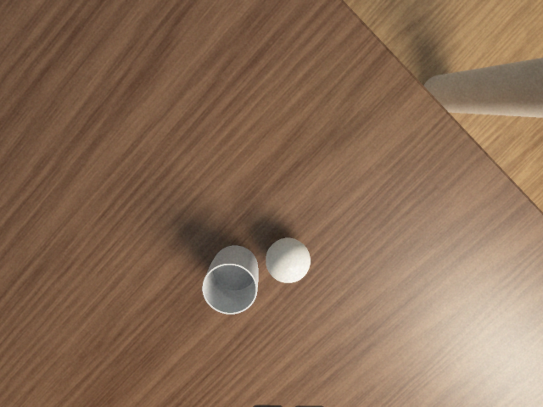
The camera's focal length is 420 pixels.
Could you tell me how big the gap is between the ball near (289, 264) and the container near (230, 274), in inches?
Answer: roughly 0.3 in
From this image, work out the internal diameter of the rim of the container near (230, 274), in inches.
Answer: roughly 1.4 in
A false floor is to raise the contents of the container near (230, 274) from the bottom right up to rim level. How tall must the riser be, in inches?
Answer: roughly 1.3 in
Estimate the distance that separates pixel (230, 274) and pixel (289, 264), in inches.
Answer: roughly 2.1 in
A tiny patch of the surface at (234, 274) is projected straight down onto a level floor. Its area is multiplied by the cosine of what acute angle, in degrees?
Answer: roughly 0°
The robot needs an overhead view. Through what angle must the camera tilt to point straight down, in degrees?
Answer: roughly 13°
